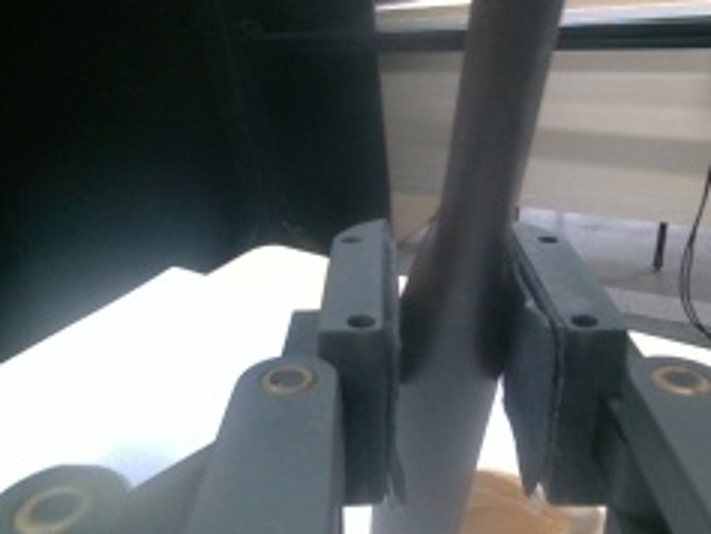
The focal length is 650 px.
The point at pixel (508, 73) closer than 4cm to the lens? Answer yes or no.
No.
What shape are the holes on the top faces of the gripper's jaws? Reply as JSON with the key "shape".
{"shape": "round"}
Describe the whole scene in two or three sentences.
Two grey gripper jaws sit on either side of a long grey pole or handle that runs from the top of the view down between them. Below is a very bright white surface, with something orange-tan partly visible near the bottom. The left background is very dark, while pale panels and a dark horizontal bar can be seen at the upper right.
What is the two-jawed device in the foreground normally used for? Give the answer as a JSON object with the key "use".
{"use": "gripping and holding objects"}
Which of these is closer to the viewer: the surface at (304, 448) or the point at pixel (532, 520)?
The surface at (304, 448).
